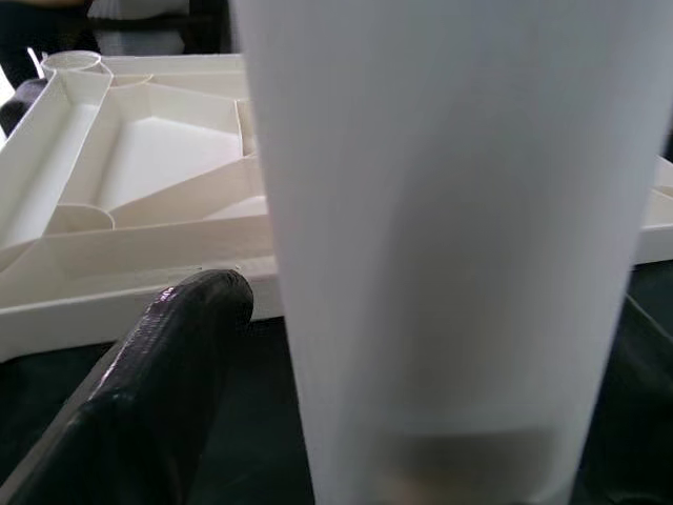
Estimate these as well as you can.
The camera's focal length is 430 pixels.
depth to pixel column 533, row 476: 6.4 cm
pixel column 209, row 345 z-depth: 7.1 cm
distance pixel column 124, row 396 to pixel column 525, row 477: 5.9 cm
